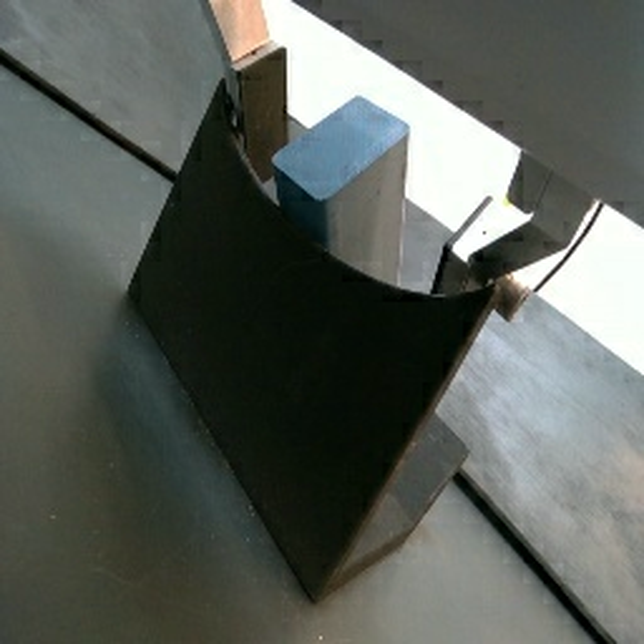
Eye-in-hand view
From where the camera sits, does point [328, 451] lie nearer than point [222, 589]?
Answer: no
From where the camera sits, does point [81, 280] lie nearer than point [350, 524]?
Answer: no
From where the camera sits, does point [310, 38] lie nearer than point [499, 552]?
Answer: no
Depth to point [275, 71], please.
Answer: 141 millimetres
Give an estimate of the distance between point [275, 71] and point [350, 524].
Answer: 117 millimetres
Distance, point [81, 280] to point [222, 589]?
Answer: 103 millimetres
